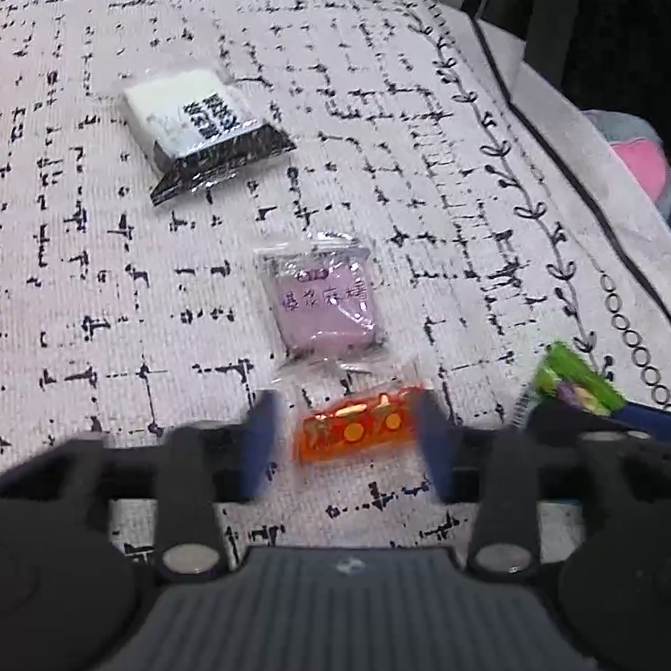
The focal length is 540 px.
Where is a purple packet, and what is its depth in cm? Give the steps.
Position in the image: (329, 303)
Opposite edges: (269, 308), (372, 290)
Size in the image = √((372 - 269)² + (308 - 290)²) = 105 px
Actual size ≈ 4.1 cm
Distance from the camera = focal length × actual size / size in the image = 540 × 4.1 / 105 = 21.1 cm
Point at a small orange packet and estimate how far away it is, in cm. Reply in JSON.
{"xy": [354, 428], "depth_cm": 18.5}
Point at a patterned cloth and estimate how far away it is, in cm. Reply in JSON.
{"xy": [17, 256], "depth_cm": 19.2}
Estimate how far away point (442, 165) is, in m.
0.292
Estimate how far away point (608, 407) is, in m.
0.174
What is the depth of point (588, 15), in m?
0.292
